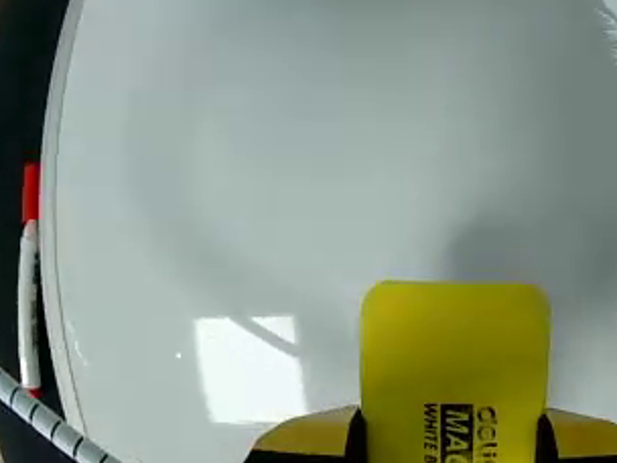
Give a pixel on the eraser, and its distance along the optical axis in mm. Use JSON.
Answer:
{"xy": [449, 390], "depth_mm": 91}

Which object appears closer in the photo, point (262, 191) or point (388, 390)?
point (388, 390)

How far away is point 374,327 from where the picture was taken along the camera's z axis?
0.325 ft

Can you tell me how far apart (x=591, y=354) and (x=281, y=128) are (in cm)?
19.3

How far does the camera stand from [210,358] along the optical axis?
0.213 metres

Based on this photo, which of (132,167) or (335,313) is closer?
(335,313)

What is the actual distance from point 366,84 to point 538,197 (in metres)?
0.102

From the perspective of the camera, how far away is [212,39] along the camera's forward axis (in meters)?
0.225

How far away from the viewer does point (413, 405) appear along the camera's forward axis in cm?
9.3

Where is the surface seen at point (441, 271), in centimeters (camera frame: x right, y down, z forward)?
(6.1, 1.9, 19.1)

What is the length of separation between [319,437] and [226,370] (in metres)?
0.135

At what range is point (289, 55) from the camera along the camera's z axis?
214 mm

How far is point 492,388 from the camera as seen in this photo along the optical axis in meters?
0.088

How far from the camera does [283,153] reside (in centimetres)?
21.0

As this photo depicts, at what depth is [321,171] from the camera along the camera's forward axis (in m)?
0.206

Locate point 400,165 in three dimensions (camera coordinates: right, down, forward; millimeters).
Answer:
(43, -31, 197)

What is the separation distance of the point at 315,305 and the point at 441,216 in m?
0.073

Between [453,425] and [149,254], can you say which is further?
[149,254]
